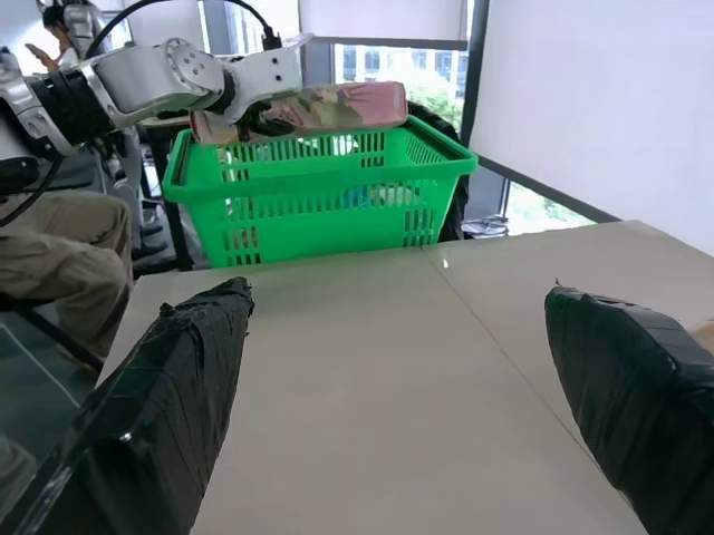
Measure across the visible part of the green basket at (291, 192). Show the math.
Physical size: about 37.2 cm
Edges: (174, 200), (456, 183)
Size in the image = sqrt((456 - 174)^2 + (200 - 183)^2) = 283 px
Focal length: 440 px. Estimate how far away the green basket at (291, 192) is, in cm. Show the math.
Distance = focal length * physical size / size in the image = 440 * 37.2 / 283 = 57.8 cm
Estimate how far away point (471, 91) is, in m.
1.21
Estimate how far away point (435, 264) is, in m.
0.59
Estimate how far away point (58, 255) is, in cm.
97.0
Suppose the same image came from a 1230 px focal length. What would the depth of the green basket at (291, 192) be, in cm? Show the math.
Distance = focal length * physical size / size in the image = 1230 * 37.2 / 283 = 161.7 cm
